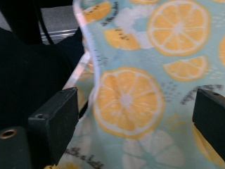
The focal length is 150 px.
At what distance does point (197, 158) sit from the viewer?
4.56 inches

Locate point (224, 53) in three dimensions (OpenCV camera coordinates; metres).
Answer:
(0.127, -0.035, 0.165)

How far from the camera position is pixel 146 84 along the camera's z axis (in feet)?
0.51

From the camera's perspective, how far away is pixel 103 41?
180mm

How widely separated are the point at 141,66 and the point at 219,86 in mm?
86

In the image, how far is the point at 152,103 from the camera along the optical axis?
14.9 cm

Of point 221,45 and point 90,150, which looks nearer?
point 90,150

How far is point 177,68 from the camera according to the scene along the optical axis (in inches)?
6.55

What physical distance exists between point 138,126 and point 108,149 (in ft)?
0.12

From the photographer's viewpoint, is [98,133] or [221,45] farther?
[221,45]

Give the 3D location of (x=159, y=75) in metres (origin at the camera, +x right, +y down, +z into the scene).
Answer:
(0.051, -0.010, 0.163)

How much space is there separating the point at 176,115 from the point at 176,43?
0.09 meters

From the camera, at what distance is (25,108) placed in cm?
17.0

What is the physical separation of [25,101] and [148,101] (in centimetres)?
13.3

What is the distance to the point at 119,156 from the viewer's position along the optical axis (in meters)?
0.13

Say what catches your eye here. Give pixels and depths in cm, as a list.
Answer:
- cloth [169, 53]: 17.3 cm

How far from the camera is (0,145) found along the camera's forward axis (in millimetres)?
57
